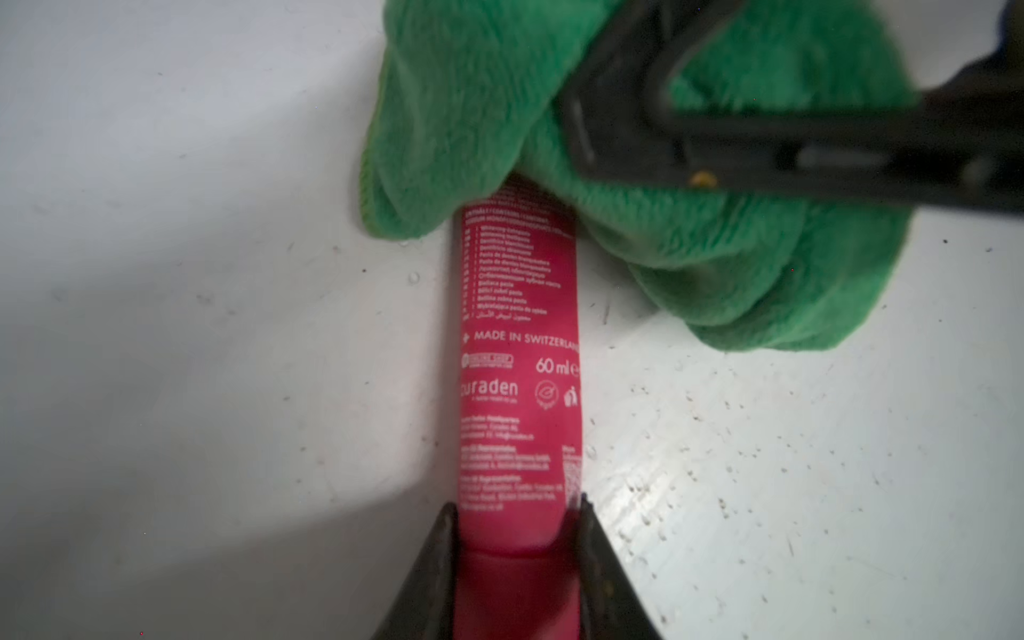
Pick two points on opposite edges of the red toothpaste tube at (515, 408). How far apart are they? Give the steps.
True size ≈ 3.2 cm
Edge pixels: (460, 408), (581, 408)
Apparent size = 581 - 460 = 121 px
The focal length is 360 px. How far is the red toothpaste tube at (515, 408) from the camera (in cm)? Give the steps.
Distance = focal length × true size / apparent size = 360 × 3.2 / 121 = 9.5 cm
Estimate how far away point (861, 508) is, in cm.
12.6
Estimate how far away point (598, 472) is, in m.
0.109
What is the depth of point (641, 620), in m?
0.061
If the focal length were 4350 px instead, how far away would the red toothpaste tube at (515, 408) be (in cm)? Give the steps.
Distance = focal length × true size / apparent size = 4350 × 3.2 / 121 = 115.0 cm
